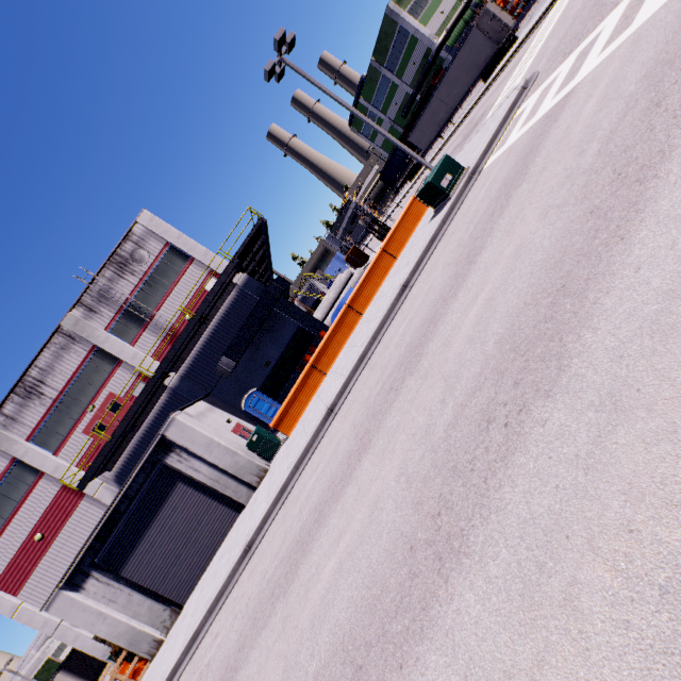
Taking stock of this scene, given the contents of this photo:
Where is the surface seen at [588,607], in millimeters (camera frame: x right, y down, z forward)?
(1593, 1709, 2184)

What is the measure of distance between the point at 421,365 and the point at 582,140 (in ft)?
16.4

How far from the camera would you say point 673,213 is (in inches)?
133

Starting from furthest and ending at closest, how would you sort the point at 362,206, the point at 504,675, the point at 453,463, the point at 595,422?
the point at 362,206 > the point at 453,463 > the point at 595,422 > the point at 504,675

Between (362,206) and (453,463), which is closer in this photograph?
(453,463)

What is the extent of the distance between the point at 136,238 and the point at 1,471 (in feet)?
53.6

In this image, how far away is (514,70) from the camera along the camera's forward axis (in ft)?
64.1

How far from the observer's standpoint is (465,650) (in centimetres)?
275

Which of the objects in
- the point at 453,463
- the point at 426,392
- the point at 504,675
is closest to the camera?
the point at 504,675

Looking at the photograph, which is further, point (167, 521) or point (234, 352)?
point (234, 352)

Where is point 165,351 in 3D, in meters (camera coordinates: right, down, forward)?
(-11.50, 0.73, 22.38)

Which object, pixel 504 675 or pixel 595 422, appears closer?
pixel 504 675

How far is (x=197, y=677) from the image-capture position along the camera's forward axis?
28.0 feet

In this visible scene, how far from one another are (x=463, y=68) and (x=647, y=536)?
38920 mm

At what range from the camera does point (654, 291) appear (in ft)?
10.1

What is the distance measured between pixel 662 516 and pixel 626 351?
1.41m

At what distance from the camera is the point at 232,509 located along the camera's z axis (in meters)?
15.4

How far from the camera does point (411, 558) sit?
156 inches

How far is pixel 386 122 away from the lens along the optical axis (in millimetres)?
62125

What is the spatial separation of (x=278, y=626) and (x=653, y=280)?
24.7ft

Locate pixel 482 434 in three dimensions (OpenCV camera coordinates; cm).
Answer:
(169, 112, 406)

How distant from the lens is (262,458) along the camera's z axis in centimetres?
1580

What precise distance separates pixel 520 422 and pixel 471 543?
1302 mm
